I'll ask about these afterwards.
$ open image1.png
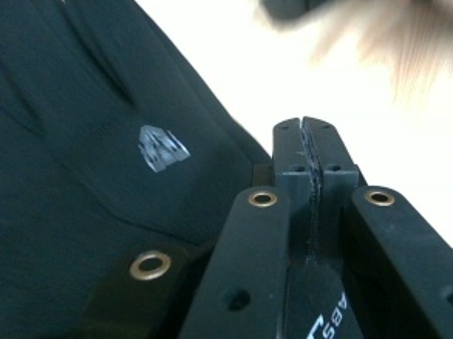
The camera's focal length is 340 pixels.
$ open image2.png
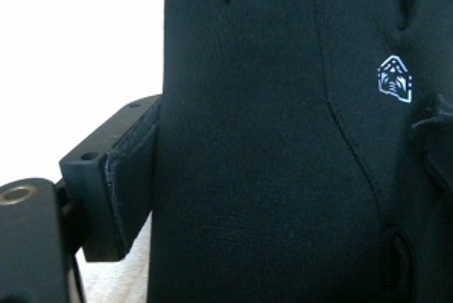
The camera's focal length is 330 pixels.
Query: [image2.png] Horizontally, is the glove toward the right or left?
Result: right
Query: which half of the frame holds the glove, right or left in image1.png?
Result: left
